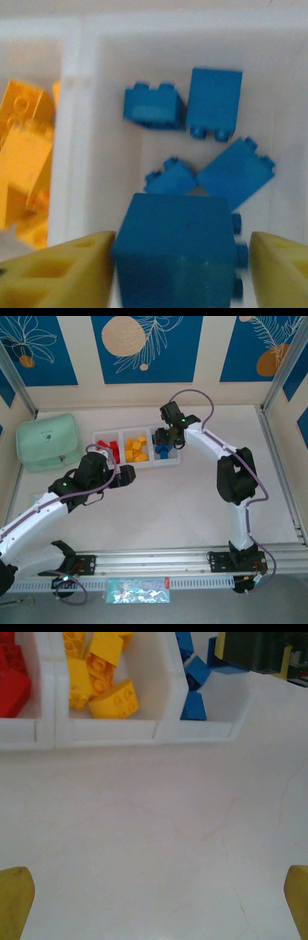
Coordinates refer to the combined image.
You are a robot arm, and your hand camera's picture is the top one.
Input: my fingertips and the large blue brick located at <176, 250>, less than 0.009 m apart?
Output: no
